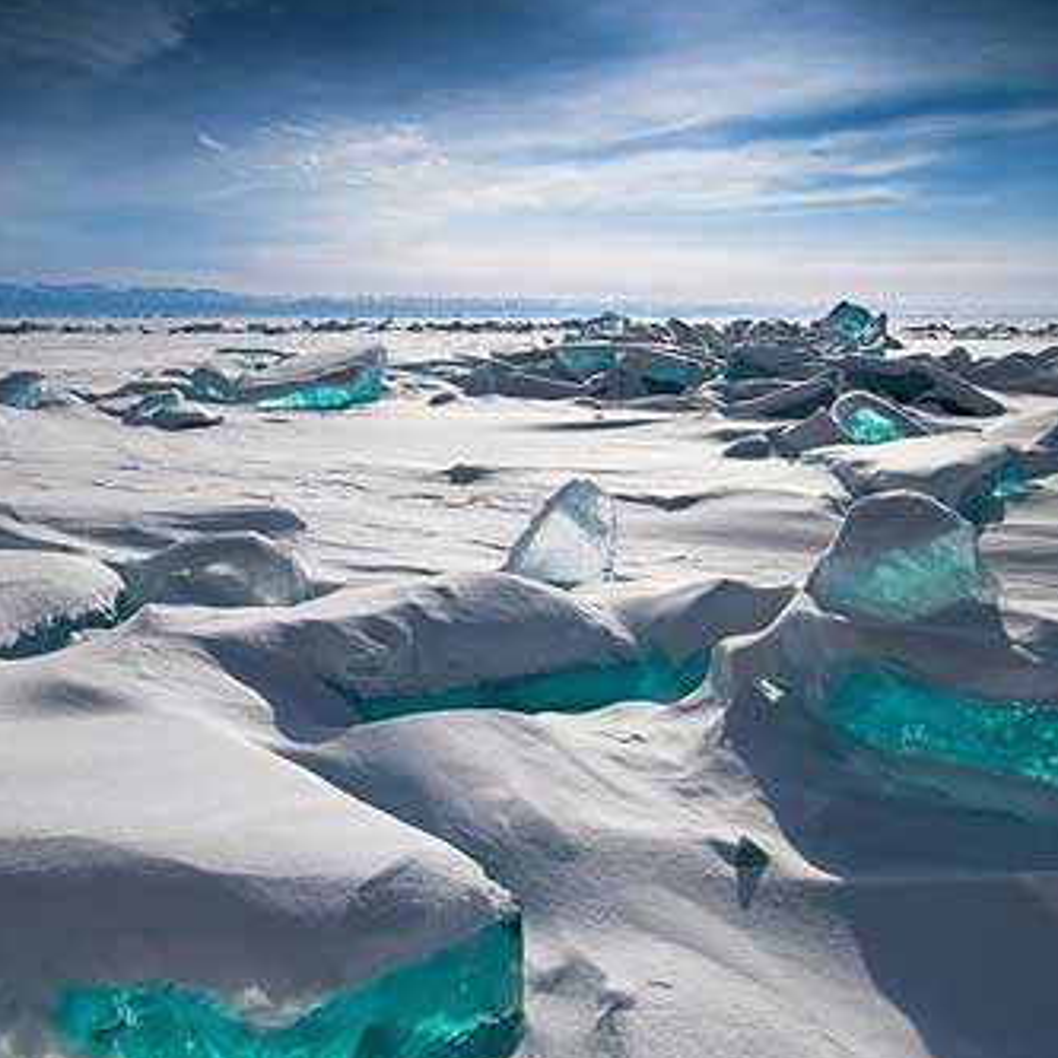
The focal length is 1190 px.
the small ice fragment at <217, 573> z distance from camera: 3.01 m.
